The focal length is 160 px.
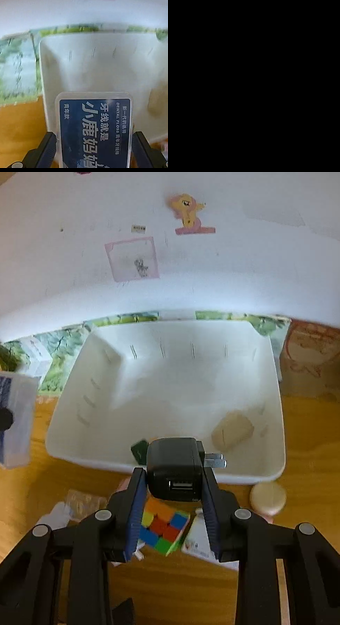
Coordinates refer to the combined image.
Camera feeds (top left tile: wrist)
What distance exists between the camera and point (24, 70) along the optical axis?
1.170ft

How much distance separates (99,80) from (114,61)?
0.244 ft

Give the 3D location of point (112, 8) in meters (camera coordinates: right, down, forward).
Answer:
(0.054, -0.151, 0.282)

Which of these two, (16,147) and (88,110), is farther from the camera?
(16,147)

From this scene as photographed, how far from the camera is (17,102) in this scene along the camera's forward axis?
1.048 feet

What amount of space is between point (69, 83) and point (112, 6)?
0.626 feet

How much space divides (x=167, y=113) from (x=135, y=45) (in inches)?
7.51

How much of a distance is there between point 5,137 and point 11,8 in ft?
0.82

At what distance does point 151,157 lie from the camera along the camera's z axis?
7.7 centimetres

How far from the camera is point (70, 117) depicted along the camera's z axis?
10.8 cm

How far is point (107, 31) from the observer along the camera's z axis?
0.33m

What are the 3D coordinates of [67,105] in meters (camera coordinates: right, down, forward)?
(-0.011, 0.015, 0.108)

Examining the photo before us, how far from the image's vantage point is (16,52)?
0.33 metres

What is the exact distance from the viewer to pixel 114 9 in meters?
0.28

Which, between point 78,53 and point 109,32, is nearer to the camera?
point 109,32

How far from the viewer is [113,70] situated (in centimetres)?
38.6

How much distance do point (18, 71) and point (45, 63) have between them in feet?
0.33

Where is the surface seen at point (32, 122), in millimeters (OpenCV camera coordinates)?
(-108, 79, 305)

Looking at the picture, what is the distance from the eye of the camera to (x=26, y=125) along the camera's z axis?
30.0cm

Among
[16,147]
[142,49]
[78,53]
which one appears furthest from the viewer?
[142,49]

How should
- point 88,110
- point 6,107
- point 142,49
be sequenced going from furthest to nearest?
1. point 142,49
2. point 6,107
3. point 88,110

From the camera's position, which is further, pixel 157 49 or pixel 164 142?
pixel 157 49

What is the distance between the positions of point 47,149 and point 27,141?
225 millimetres
